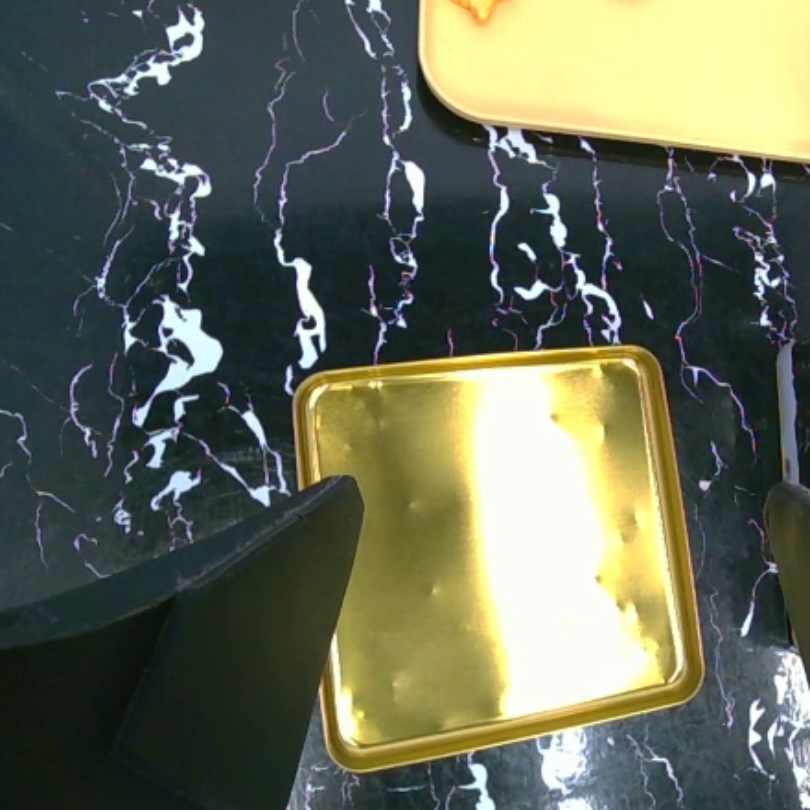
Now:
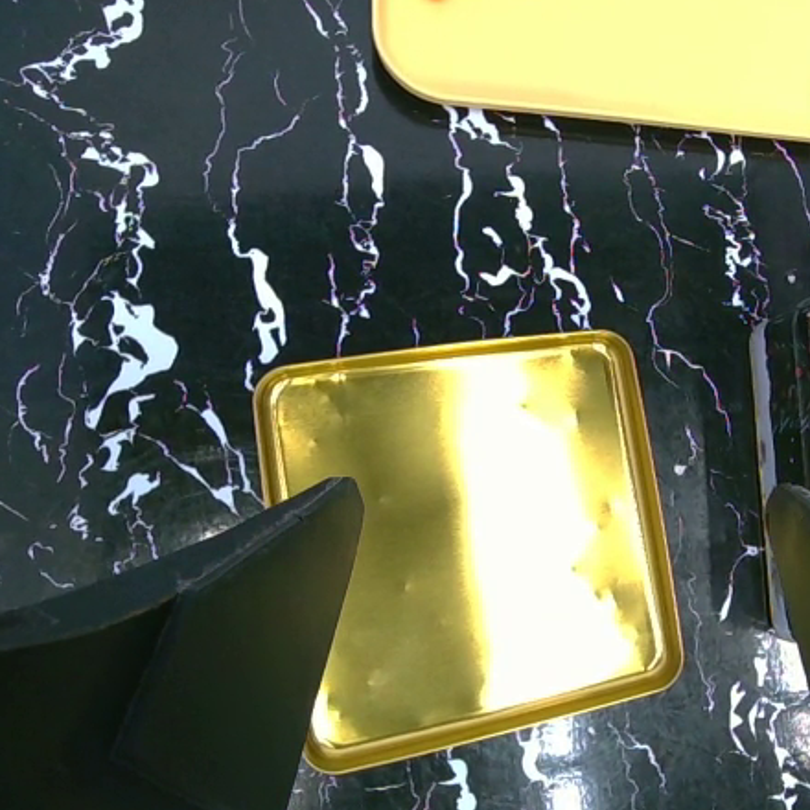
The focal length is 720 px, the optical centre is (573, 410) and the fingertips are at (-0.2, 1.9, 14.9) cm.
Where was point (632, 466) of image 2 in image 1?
[658, 480]
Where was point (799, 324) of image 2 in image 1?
out of view
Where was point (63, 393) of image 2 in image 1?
[113, 391]
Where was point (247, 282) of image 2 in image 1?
[291, 290]
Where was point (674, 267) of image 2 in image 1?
[704, 286]
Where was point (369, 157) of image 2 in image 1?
[410, 173]
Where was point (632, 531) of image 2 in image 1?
[656, 543]
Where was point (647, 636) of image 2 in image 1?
[667, 649]
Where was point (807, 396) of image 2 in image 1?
out of view
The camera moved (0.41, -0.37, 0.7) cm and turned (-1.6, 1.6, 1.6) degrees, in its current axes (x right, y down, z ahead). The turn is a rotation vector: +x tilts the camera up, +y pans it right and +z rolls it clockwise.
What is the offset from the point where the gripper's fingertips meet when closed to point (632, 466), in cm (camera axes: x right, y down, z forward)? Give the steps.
In image 1: (658, 480)
Lens distortion: small
Without the rotation = (658, 480) rotated by (1.6, -1.6, -1.6) degrees = (639, 457)
Shift in y = 457 - 466 = -9 px, too small to triangulate
Depth by eye ~ 35.7 cm
Right of the camera = (x - centre x) * depth / focal length = (632 - 573) * 35.7 / 720 = 2.9 cm
Down from the camera = (y - centre y) * depth / focal length = (466 - 410) * 35.7 / 720 = 2.8 cm
Offset = (right, down, depth) - fingertips = (2.9, 2.8, 35.7) - (-0.2, 1.9, 14.9) = (3.1, 0.9, 20.8) cm
If I closed now, would that point be between the fingertips? no
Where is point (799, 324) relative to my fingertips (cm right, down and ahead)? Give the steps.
In image 1: out of view, so can't triangulate
Depth by eye ~ 34.1 cm
Right of the camera = (x - centre x) * depth / focal length = (799 - 573) * 34.1 / 720 = 10.7 cm
Down from the camera = (y - centre y) * depth / focal length = (324 - 410) * 34.1 / 720 = -4.1 cm
Offset = (right, down, depth) - fingertips = (10.7, -4.1, 34.1) - (-0.2, 1.9, 14.9) = (10.9, -6.0, 19.2) cm
If I closed now, would that point be between the fingertips? no
